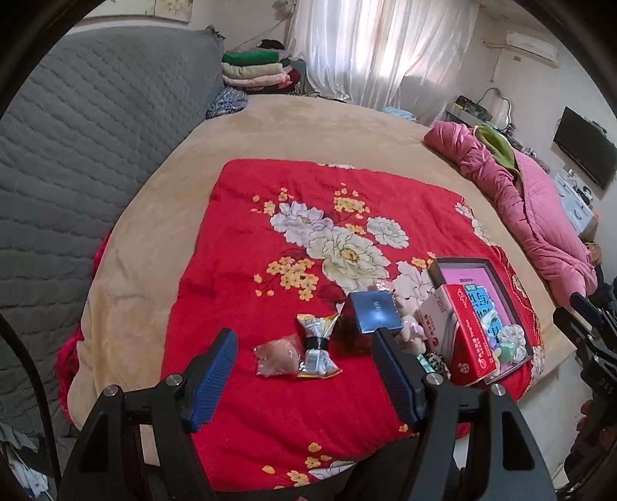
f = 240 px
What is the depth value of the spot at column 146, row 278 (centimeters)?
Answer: 37.3
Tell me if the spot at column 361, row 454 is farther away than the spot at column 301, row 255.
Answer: No.
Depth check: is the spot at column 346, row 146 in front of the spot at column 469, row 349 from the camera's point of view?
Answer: No.
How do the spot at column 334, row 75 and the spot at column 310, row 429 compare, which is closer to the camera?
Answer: spot at column 310, row 429
